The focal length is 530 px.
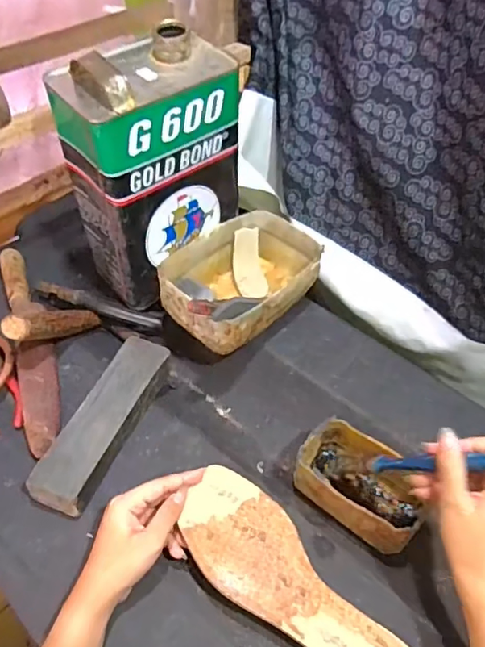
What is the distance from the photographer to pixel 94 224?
610 mm

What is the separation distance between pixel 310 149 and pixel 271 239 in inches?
7.51

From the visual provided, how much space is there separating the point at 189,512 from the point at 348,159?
0.555 metres

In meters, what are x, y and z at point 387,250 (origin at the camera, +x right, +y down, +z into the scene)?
(0.204, -0.099, 0.779)

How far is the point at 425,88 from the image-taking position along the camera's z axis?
0.671m

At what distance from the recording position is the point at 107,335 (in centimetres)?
65.5

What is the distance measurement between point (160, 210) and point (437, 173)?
34.7 cm

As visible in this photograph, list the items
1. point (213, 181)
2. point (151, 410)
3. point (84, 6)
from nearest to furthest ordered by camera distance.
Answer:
point (151, 410), point (213, 181), point (84, 6)

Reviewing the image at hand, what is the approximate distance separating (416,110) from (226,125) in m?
0.260

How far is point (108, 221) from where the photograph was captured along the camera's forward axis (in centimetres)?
58.1

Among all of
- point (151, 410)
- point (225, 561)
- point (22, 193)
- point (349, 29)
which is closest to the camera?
point (225, 561)

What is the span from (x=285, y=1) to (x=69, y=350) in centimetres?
53.1

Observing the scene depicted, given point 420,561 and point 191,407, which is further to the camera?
point 191,407

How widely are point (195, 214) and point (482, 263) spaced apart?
34.3 centimetres

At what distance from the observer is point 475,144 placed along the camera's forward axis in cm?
61.8

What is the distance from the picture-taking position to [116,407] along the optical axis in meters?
0.506

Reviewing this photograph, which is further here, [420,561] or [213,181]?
[213,181]

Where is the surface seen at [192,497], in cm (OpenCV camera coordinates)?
(-4.5, 15.4, 44.9)

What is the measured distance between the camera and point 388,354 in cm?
60.8

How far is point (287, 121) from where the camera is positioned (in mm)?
768

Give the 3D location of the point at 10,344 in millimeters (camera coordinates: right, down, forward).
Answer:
(-249, 24, 561)

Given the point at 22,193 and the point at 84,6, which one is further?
the point at 84,6

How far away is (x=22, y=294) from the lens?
63.0cm
